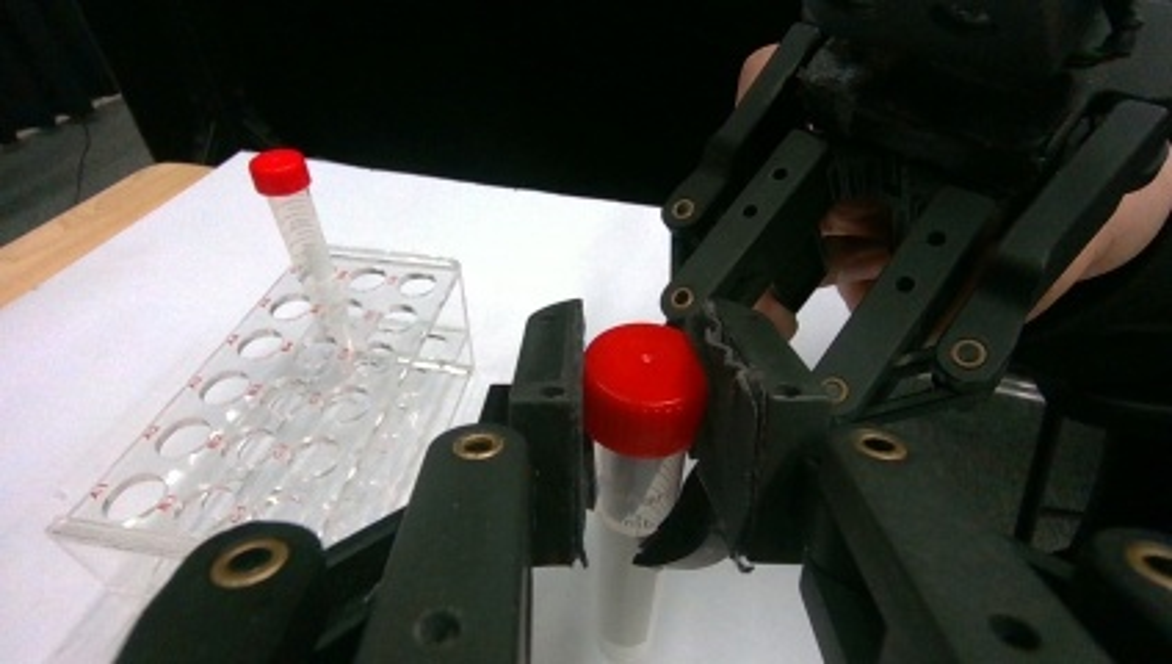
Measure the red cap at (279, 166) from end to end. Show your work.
Actual size ~ 1.8 cm
Edges: (279, 150), (279, 195)
Size in pixels = 195 - 150 = 45 px
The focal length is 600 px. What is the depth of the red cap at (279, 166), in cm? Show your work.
Depth = focal length * actual size / size in pixels = 600 * 1.8 / 45 = 24.0 cm
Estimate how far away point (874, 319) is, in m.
0.108
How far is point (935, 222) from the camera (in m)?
0.111
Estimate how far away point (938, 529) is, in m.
0.055
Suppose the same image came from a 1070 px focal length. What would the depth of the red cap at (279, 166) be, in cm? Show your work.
Depth = focal length * actual size / size in pixels = 1070 * 1.8 / 45 = 42.8 cm
